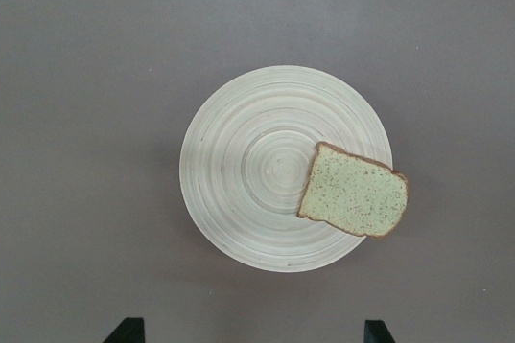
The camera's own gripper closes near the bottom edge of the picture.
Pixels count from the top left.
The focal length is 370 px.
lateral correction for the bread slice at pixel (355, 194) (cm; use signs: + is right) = +11.5
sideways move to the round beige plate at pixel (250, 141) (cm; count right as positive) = -3.3
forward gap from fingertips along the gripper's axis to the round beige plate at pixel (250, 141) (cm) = 38.5
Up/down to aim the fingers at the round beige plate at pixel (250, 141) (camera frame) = up
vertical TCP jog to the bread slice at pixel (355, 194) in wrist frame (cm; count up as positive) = +2.0
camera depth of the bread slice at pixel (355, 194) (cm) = 52.3
